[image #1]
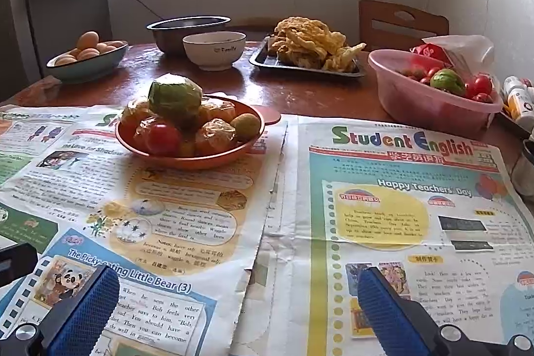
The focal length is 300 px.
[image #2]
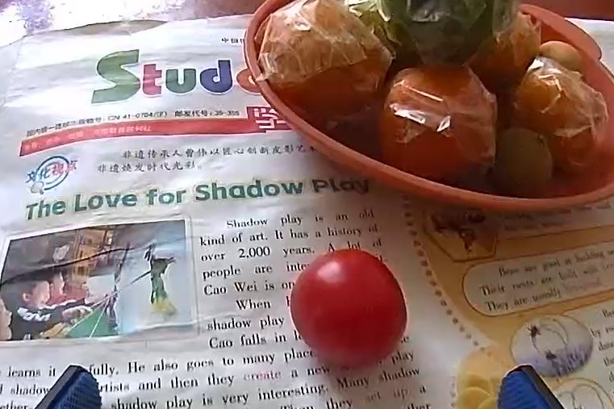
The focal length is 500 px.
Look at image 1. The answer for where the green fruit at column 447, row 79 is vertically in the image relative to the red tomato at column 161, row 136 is up.
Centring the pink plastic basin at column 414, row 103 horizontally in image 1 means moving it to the left.
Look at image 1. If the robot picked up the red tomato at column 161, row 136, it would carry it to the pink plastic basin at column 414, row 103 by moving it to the right in the frame.
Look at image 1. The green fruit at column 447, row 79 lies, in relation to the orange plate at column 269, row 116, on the right side of it in the image.
